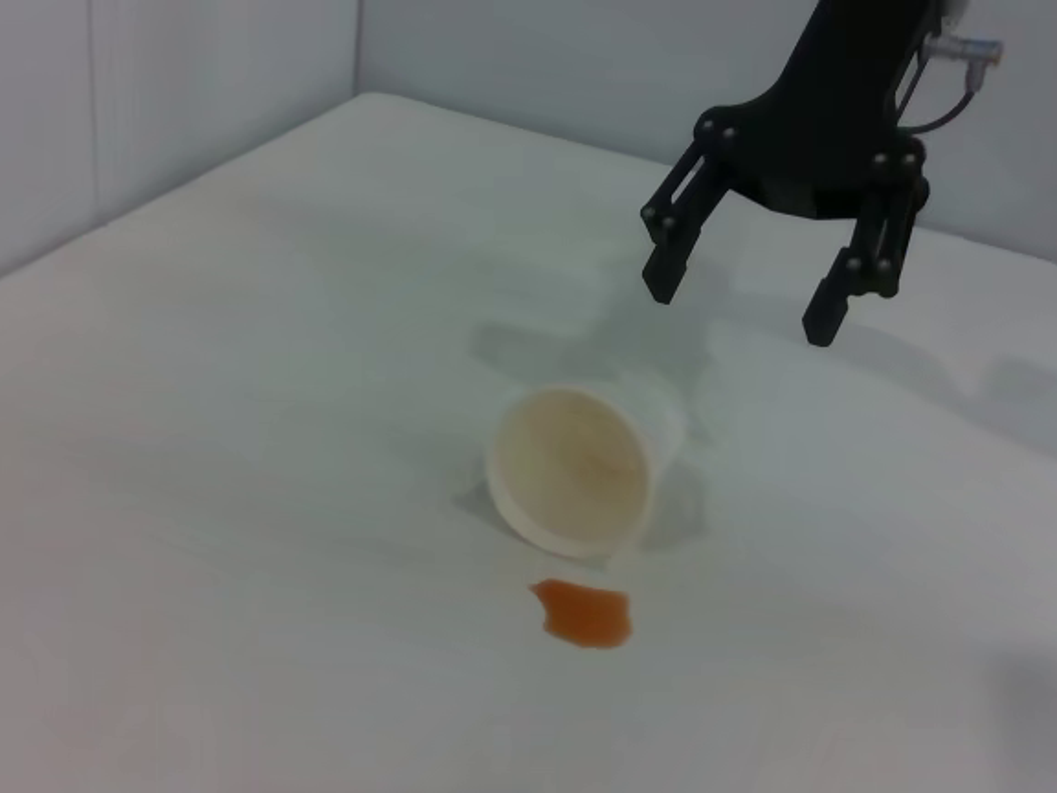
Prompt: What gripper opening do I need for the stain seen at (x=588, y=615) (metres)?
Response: Roughly 0.033 m.

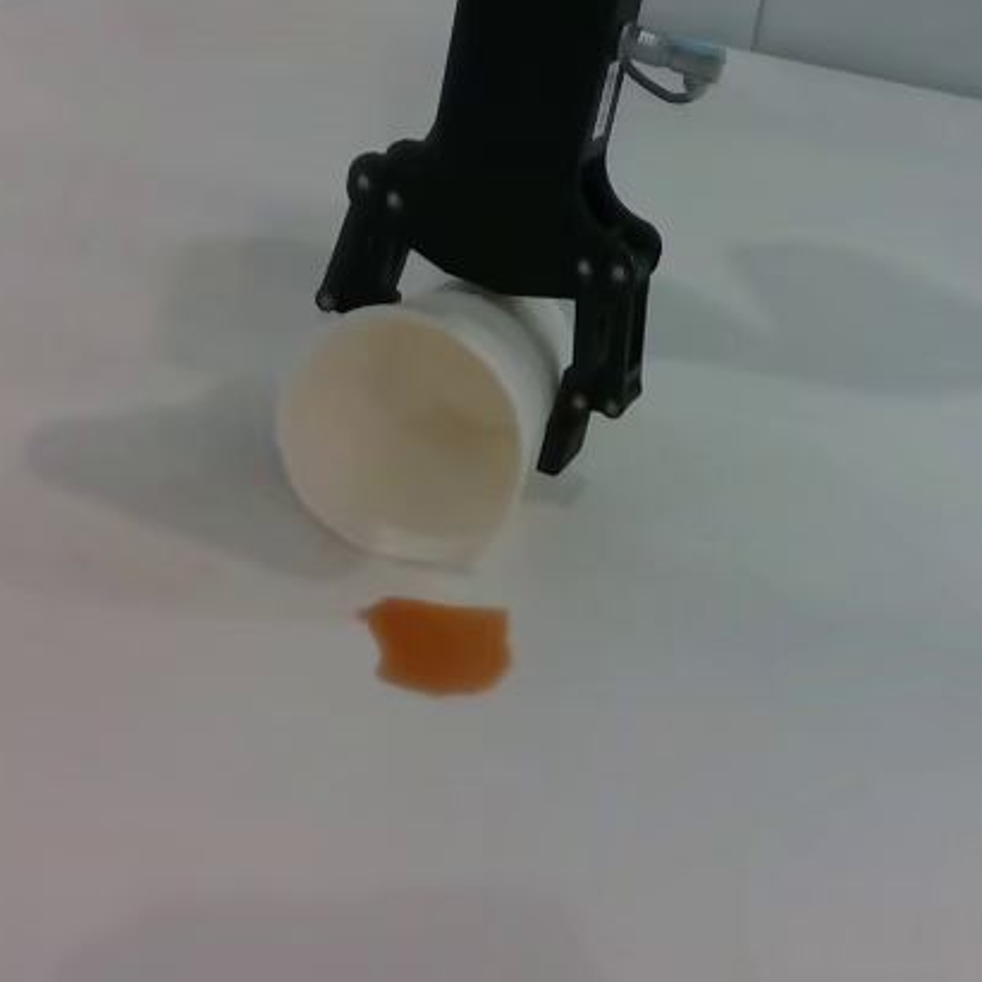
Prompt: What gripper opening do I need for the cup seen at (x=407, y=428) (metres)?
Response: Roughly 0.070 m.

